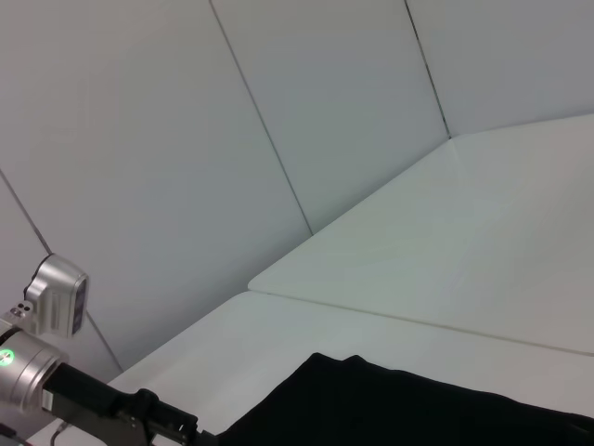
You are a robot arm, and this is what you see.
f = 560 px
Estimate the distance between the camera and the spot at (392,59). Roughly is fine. I'd say 1.07 m.
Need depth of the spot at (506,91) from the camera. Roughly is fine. Approximately 1.04 m.
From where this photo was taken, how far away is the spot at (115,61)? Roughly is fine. 0.81 m or so.
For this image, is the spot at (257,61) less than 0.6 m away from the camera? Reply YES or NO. NO.
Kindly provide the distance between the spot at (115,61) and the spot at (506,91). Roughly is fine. Approximately 0.68 m.
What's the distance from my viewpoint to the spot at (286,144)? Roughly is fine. Roughly 0.97 m.
